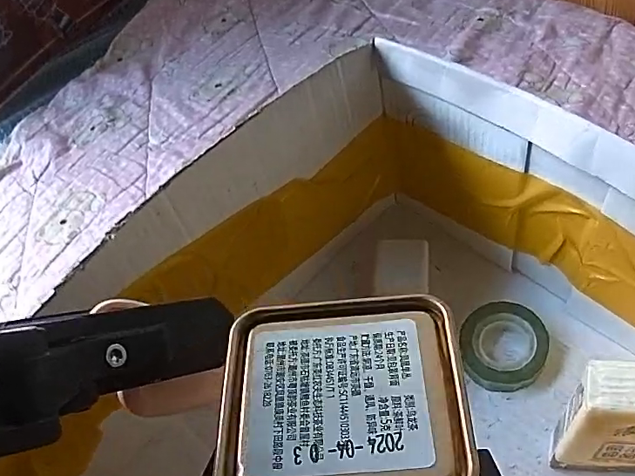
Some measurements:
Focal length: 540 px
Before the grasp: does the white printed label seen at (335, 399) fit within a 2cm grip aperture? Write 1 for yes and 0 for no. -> 0
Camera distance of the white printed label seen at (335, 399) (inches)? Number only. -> 3.9
